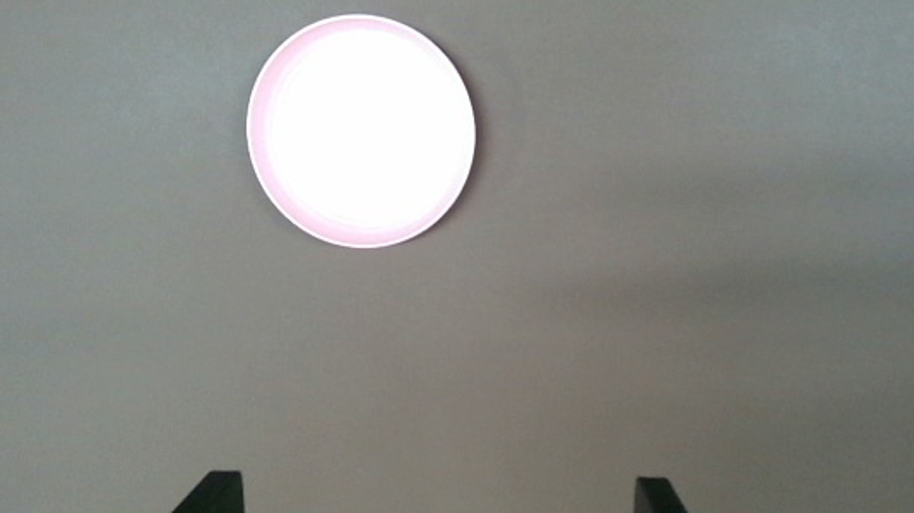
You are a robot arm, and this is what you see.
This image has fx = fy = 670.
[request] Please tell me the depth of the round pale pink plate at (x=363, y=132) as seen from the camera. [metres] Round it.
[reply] Approx. 0.59 metres.
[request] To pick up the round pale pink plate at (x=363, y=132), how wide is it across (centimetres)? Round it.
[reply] Approx. 20 centimetres.
